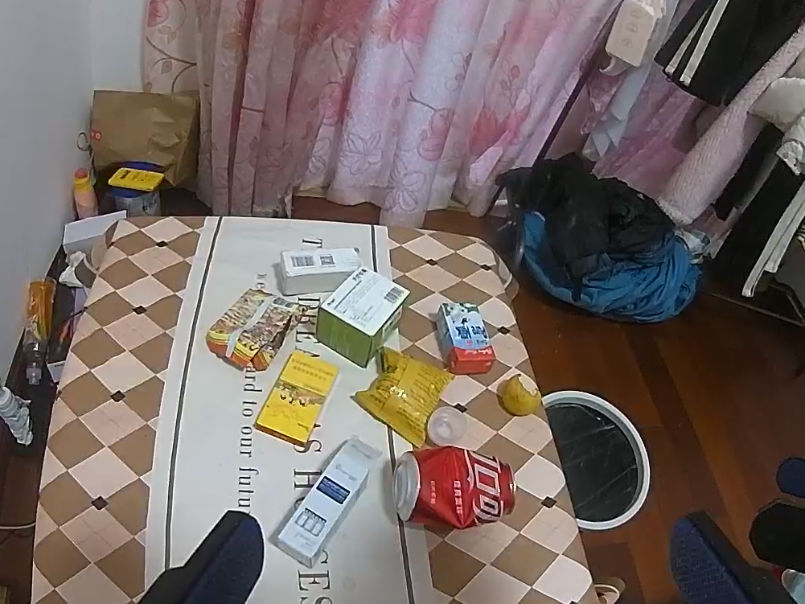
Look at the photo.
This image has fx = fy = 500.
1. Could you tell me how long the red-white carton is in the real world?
around 3.7 in
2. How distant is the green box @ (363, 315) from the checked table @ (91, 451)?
Close to 12.8 in.
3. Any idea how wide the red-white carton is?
I'd put it at 2.3 in.
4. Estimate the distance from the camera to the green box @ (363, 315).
Roughly 20.3 in from the viewpoint.
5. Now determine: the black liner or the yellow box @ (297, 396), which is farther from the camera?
The farther one is the black liner.
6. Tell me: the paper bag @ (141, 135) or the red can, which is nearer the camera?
The red can, I think.
